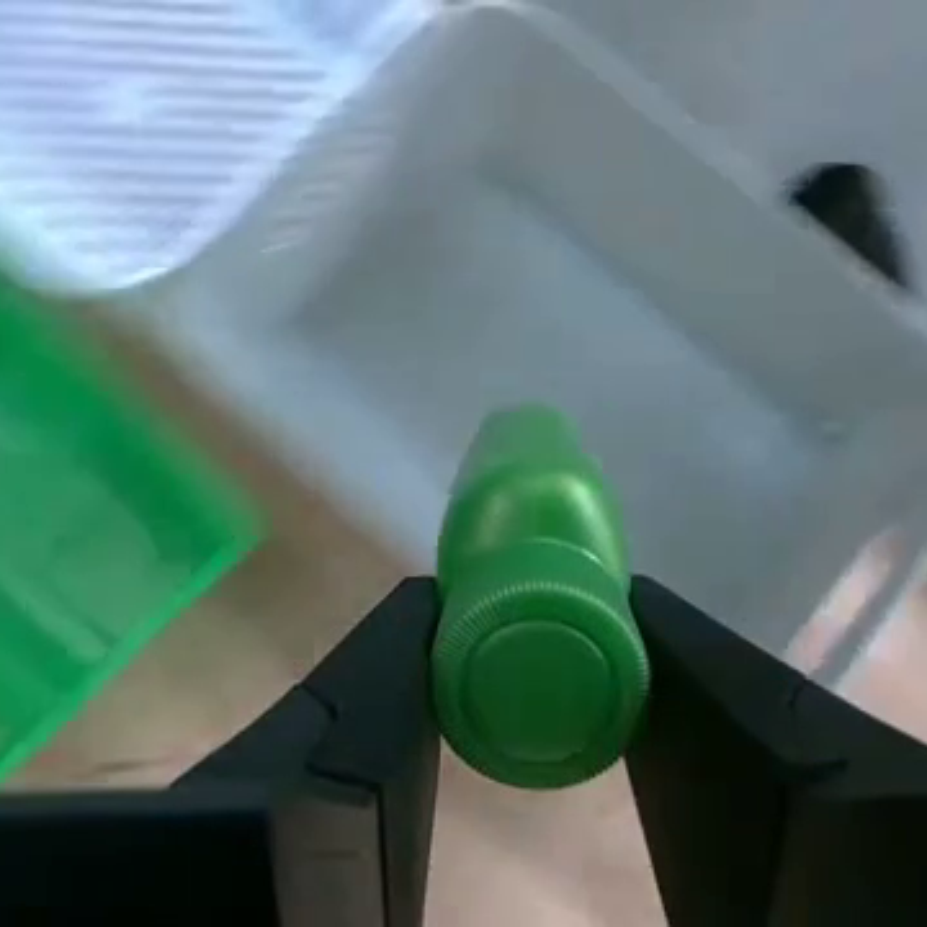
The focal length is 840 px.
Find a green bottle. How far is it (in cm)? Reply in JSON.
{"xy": [536, 645], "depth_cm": 8.3}
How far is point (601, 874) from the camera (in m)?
0.268
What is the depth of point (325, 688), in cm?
7.2
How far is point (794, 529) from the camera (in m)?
0.282
